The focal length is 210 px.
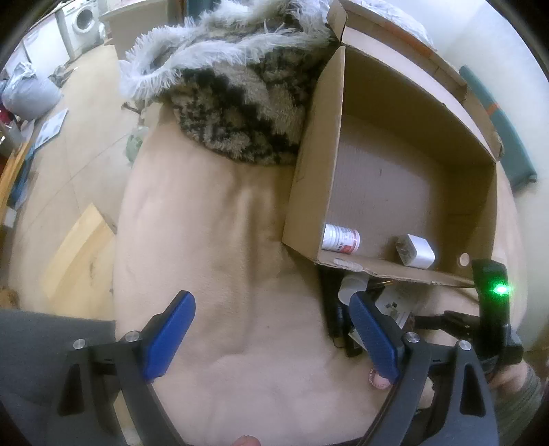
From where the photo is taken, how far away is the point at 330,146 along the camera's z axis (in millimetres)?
126

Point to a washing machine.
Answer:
[82, 20]

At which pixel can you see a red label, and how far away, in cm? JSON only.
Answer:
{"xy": [340, 238], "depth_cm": 20.7}

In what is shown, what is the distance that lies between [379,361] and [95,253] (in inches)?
27.12

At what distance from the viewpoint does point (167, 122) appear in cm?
23.3

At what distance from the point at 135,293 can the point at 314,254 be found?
173 millimetres

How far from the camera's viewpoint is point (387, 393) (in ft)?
0.611

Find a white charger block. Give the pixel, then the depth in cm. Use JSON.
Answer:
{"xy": [416, 251], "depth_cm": 20.8}

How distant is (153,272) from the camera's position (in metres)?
0.181

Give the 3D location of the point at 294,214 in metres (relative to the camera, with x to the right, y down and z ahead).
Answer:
(0.020, -0.017, 0.192)

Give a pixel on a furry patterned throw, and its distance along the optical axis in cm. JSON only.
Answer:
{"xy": [240, 102], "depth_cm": 18.3}

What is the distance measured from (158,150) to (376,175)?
275 mm

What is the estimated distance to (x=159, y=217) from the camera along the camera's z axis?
0.650 ft

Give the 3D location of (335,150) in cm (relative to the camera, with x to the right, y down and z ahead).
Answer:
(4.0, -5.2, 12.1)

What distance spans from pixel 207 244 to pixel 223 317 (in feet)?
0.235

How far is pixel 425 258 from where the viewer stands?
0.696 feet

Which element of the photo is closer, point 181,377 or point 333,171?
point 333,171

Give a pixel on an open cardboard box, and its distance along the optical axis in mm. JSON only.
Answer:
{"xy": [405, 113], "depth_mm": 181}

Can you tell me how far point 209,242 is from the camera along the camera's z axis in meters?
0.200

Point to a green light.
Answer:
(502, 290)

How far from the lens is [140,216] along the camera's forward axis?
195 millimetres

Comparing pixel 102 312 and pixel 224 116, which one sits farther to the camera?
pixel 102 312
